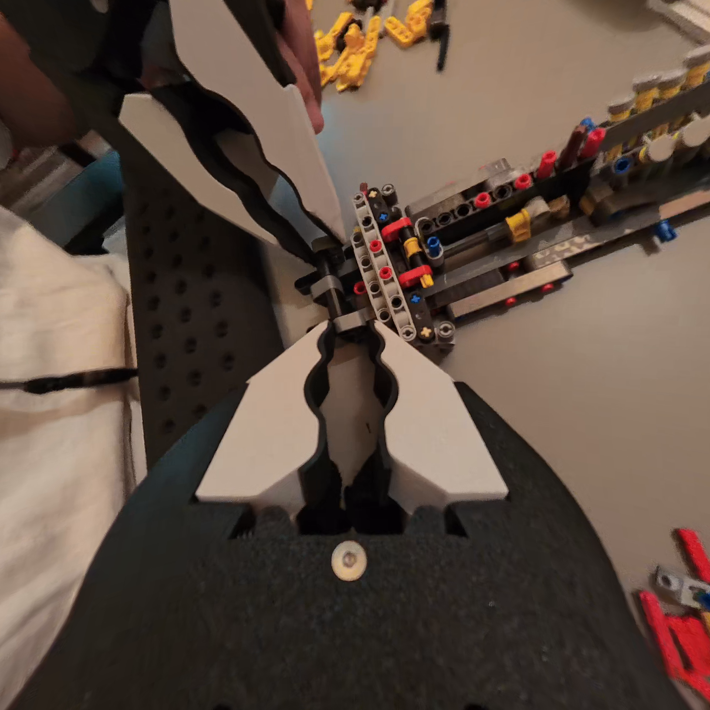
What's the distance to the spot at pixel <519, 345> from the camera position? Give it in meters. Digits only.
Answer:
0.140
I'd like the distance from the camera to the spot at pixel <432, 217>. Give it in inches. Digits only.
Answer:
6.1
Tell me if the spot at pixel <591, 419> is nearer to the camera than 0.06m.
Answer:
nope
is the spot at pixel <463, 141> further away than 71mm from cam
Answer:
yep
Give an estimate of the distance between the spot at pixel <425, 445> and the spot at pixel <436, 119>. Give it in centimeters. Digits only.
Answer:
20.1
